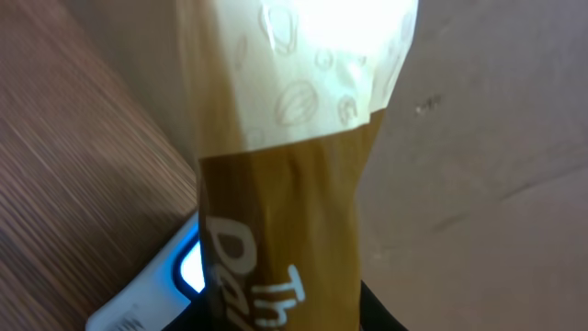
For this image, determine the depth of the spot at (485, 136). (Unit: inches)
about 8.8 in

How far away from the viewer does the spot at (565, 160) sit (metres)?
about 0.210 m

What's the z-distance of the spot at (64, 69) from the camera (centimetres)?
about 25.9 cm

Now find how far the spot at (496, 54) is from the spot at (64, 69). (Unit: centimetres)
about 34.6 cm

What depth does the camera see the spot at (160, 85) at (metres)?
about 0.311 m

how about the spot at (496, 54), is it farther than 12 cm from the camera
yes

